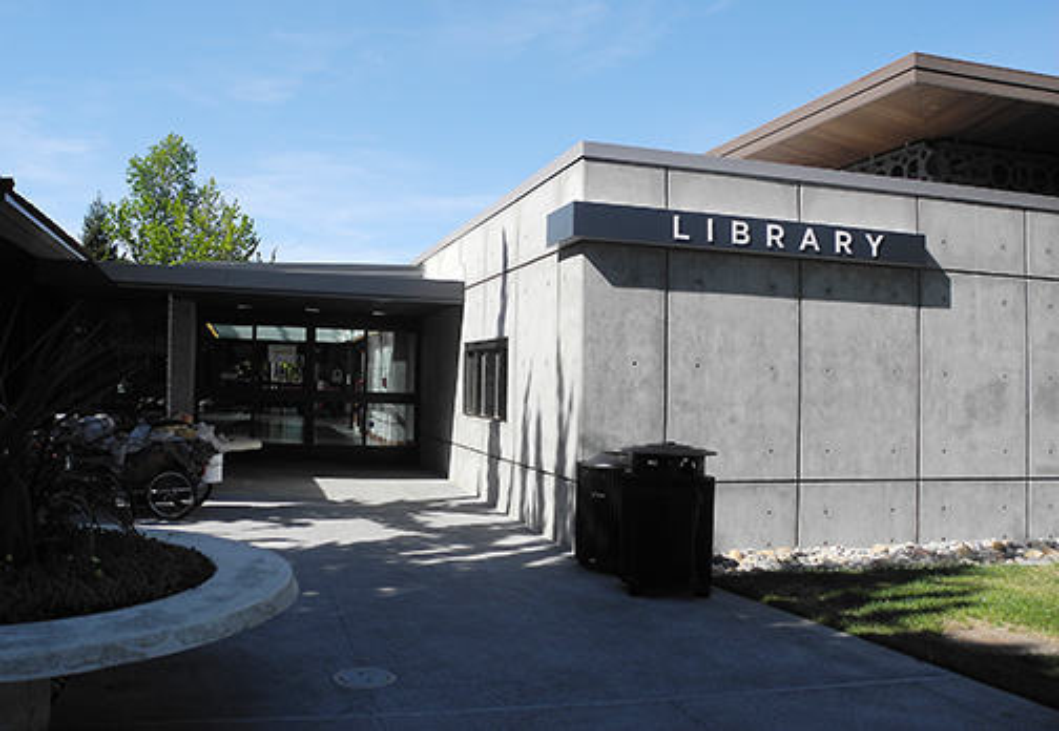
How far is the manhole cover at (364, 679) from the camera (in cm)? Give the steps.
Endpoints: (332, 678), (397, 678)
True span ≈ 39.7 cm
Span in the image = 397 - 332 = 65 px
Focal length ≈ 910 px
Distance = focal length × true span / span in the image = 910 × 39.7 / 65 = 555.8 cm
